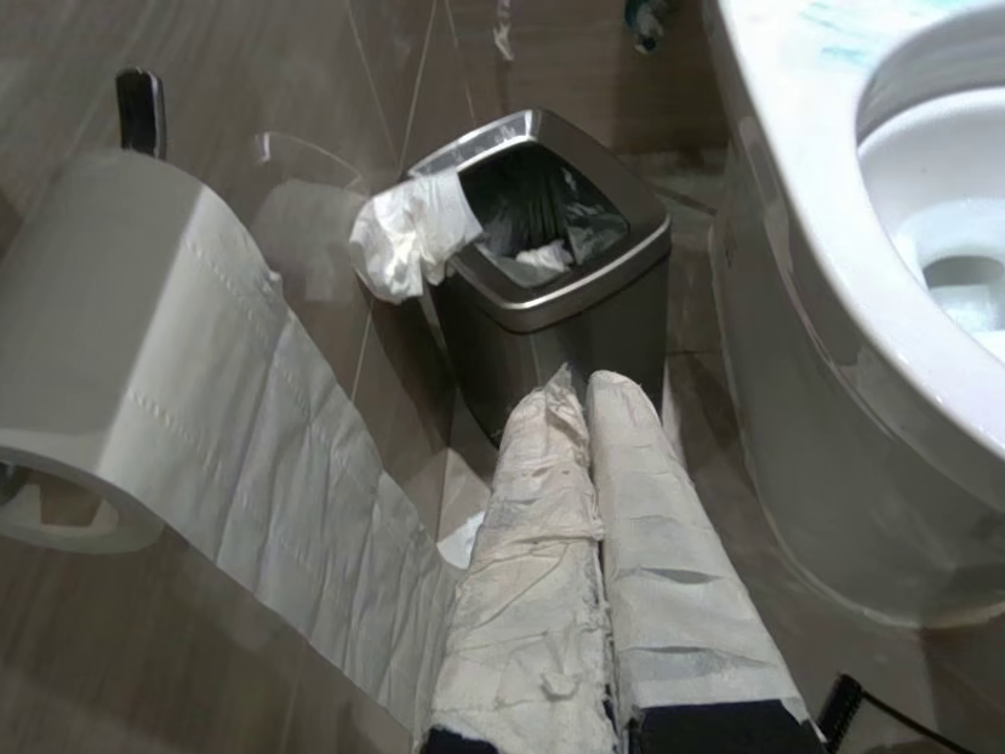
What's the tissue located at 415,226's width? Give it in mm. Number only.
108
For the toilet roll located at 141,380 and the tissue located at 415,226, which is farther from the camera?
tissue
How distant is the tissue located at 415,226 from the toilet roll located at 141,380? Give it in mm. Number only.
500
